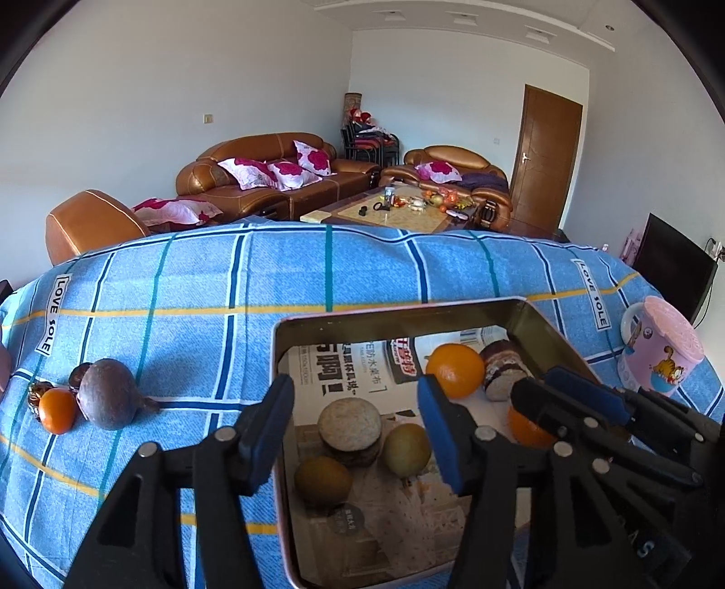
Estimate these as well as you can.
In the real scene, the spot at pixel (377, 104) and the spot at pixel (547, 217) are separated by 3.05 m, point to point.
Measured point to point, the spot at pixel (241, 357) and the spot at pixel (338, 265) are 0.11 m apart.
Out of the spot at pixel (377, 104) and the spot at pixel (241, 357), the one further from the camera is the spot at pixel (377, 104).
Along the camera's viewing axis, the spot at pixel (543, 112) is 2.42 m out.
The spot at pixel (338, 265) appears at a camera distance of 0.23 m.
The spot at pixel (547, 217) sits 3.22 m from the camera.
